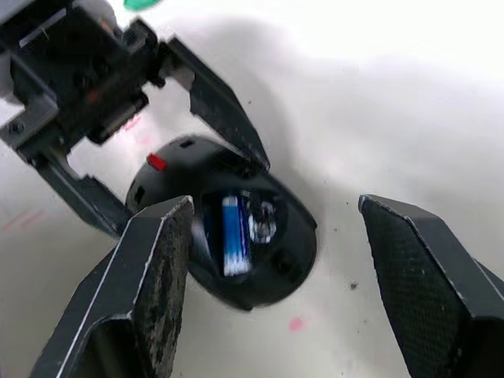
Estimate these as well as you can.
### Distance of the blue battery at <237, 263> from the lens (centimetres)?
Estimated at 15 cm.

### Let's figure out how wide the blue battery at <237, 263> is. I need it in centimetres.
About 1 cm, judging by the image.

